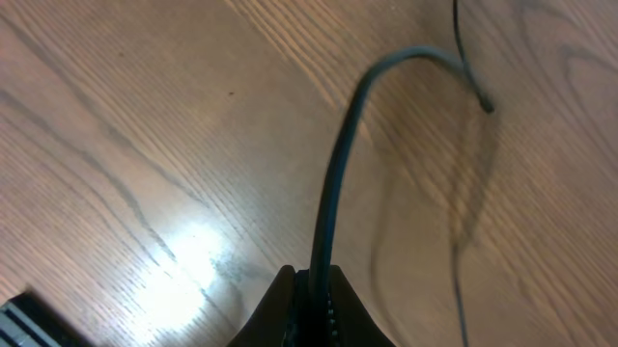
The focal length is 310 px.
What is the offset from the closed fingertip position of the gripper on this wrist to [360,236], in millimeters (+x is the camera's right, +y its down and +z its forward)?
(58, 39, 269)

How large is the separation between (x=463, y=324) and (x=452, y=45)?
33.3 cm

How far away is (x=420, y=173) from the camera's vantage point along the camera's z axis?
368mm

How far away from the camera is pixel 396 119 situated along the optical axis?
14.45 inches

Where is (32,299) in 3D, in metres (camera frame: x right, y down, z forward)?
(-0.308, 0.139, 0.343)

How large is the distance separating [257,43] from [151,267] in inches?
11.07

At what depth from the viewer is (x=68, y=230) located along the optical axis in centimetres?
34.5

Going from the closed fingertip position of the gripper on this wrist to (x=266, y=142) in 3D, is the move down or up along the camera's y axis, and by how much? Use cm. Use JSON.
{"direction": "up", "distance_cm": 7.0}

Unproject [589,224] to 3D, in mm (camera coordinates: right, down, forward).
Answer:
(341, 62, 380)

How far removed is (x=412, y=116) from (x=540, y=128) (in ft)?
0.524

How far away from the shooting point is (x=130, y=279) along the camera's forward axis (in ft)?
1.145

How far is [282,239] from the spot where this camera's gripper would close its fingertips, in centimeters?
26.9

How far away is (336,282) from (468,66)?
0.377 m

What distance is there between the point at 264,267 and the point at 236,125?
0.165 metres

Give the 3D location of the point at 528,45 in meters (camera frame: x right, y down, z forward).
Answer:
(0.264, -0.156, 0.377)

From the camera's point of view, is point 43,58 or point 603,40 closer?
point 43,58

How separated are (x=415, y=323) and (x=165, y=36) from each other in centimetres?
44.0

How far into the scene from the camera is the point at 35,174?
0.344 metres

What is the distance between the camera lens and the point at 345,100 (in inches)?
14.32

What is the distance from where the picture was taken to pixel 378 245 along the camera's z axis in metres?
0.365

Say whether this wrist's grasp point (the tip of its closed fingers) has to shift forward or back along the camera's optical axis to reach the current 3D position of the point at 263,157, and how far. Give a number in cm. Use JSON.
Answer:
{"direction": "forward", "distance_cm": 26.3}

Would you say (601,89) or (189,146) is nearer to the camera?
(189,146)

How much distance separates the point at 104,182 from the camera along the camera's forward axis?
34.8cm

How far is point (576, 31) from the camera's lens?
38.1 cm

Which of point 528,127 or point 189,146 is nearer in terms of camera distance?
point 189,146
